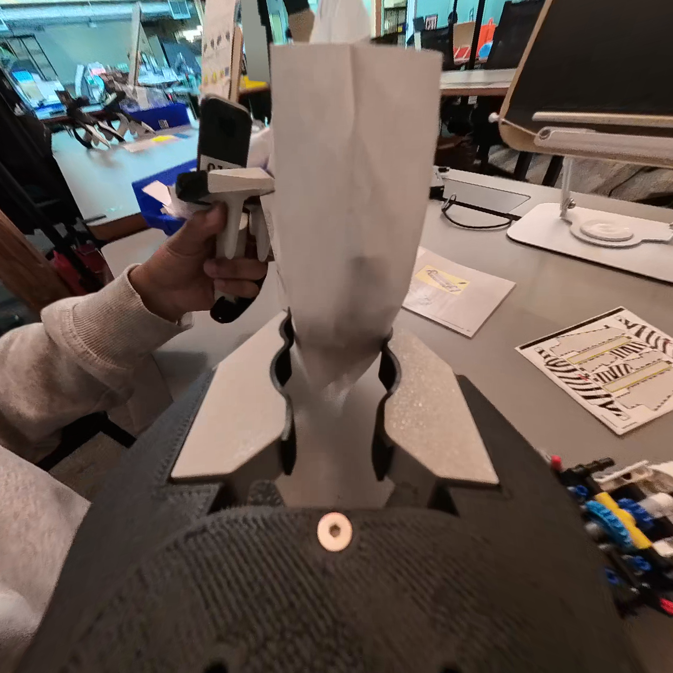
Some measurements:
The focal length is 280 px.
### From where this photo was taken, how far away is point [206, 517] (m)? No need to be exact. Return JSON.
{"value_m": 0.05}

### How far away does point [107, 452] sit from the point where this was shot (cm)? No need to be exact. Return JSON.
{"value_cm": 100}

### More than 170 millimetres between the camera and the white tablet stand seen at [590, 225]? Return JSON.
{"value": true}

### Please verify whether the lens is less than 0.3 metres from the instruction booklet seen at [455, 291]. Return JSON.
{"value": false}

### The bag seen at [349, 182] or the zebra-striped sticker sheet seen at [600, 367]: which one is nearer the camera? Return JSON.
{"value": "bag"}

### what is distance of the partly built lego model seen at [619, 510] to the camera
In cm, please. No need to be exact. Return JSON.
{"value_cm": 14}

